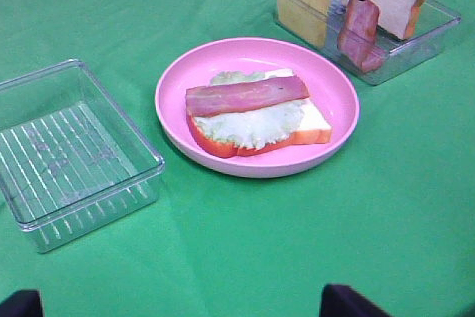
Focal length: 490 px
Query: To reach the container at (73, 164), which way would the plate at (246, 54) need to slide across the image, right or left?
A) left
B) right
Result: A)
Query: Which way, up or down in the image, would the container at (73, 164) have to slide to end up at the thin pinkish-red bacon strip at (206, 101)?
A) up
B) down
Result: A)
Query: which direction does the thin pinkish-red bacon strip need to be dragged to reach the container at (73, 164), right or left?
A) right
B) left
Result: B)
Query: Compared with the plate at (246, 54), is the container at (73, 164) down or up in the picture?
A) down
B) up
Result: A)
